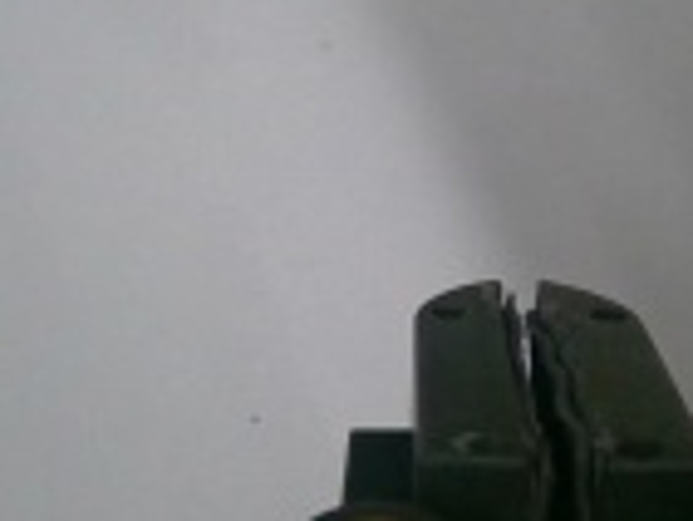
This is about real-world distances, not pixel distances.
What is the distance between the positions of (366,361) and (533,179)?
0.148 feet

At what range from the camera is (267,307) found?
0.640 ft

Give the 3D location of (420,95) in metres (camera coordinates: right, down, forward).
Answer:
(0.014, -0.031, 0.203)

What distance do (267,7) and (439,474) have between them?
15.4 cm

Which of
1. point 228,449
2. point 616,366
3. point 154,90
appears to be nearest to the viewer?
point 616,366

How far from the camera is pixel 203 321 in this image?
19.6 centimetres

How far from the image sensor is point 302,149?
0.203 metres

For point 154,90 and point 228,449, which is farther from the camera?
point 154,90

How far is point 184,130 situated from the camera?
0.682 ft

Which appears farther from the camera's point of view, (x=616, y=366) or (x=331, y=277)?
(x=331, y=277)

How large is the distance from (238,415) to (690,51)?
0.107 metres

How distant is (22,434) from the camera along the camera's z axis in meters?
0.195

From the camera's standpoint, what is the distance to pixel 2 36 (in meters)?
0.220

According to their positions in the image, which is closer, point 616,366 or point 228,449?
point 616,366

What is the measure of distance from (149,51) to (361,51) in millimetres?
42

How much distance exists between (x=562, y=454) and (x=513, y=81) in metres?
0.130

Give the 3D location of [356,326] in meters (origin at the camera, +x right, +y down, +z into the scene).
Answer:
(0.002, 0.012, 0.191)

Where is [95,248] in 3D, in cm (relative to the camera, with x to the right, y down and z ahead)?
(-4.6, -0.2, 20.4)

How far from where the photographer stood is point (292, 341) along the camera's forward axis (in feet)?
0.631

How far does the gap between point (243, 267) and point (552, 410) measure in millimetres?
118

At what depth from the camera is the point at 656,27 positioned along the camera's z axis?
0.654ft

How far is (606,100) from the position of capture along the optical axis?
19.7 centimetres

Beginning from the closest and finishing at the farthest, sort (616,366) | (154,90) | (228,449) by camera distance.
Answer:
(616,366), (228,449), (154,90)
